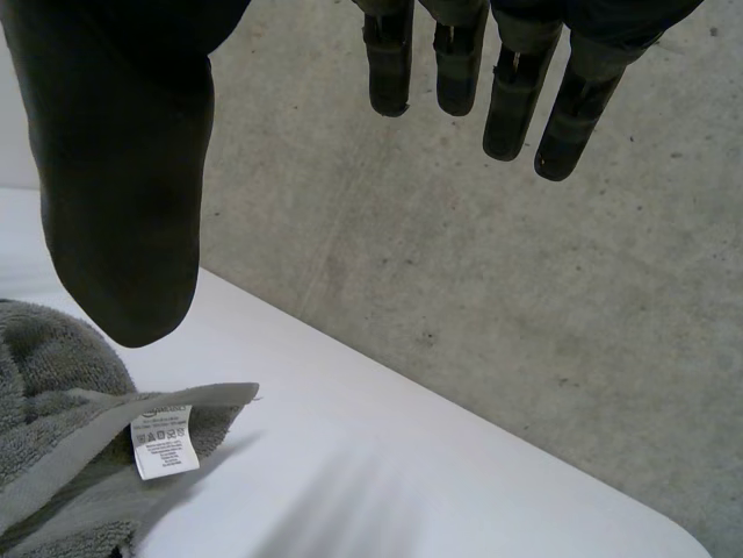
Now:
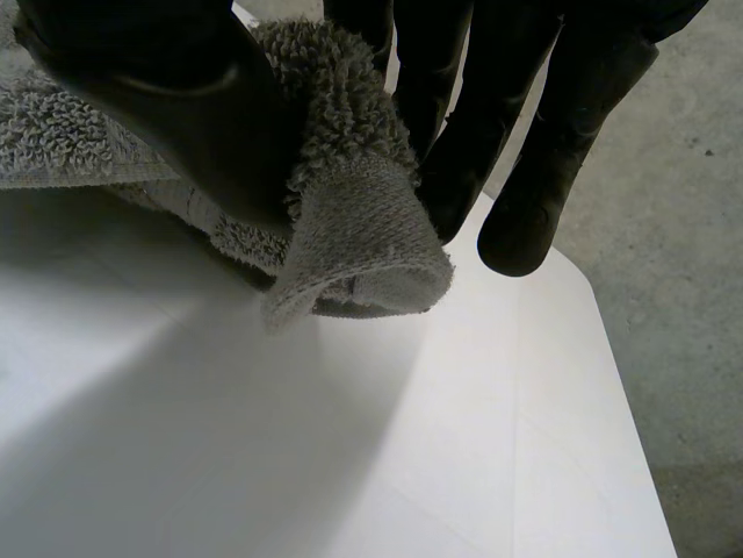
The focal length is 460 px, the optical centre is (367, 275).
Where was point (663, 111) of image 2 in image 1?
[713, 368]
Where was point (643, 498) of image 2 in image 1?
out of view
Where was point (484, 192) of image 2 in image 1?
[561, 459]
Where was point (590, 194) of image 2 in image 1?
[669, 450]
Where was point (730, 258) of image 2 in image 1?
out of view
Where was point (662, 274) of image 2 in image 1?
out of view
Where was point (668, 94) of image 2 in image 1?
[712, 354]
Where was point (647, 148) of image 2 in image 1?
[710, 401]
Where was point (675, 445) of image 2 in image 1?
out of view
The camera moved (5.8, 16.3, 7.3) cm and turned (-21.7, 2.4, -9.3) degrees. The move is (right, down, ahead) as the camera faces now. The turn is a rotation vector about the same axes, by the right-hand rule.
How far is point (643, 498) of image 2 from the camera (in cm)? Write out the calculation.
In image 1: out of view, so can't triangulate
Depth ≈ 31.1 cm
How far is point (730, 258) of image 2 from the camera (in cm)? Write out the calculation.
In image 1: out of view, so can't triangulate
Depth ≈ 60.5 cm
